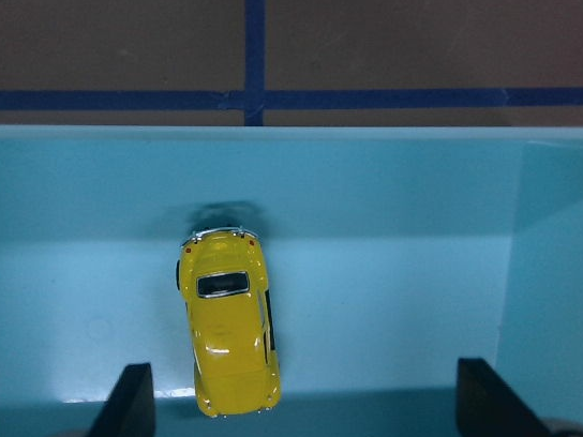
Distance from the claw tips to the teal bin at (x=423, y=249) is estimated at 14.2 cm.
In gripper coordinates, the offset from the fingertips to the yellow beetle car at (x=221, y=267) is 3.3 cm left, 1.6 cm up and 7.7 cm forward.
